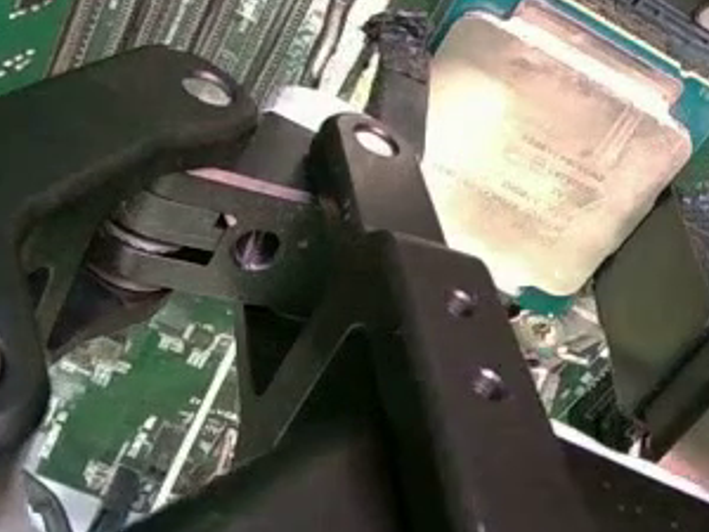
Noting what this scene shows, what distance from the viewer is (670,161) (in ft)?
0.46

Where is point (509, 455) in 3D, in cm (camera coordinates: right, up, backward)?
(1.2, -1.5, -7.2)

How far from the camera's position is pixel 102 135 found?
92 millimetres

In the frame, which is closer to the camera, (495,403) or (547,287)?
(495,403)

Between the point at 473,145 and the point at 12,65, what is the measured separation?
0.07 meters

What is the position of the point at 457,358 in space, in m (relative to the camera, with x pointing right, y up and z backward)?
(0.009, -0.008, -0.079)

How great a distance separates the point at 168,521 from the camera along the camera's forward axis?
65 mm

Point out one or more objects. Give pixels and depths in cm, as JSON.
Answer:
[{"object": "cpu", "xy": [558, 135], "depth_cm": 14.0}]

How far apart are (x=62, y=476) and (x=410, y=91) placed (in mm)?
150

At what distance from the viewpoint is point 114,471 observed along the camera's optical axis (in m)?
0.23

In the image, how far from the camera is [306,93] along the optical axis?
126 millimetres

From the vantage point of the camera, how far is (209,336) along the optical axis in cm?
20.2

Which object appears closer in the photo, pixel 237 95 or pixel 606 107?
pixel 237 95

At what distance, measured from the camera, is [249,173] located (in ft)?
0.35

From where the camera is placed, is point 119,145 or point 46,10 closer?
point 119,145

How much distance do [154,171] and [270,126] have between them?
0.94 inches

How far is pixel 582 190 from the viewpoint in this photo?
14.5 cm

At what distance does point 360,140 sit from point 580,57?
45 mm
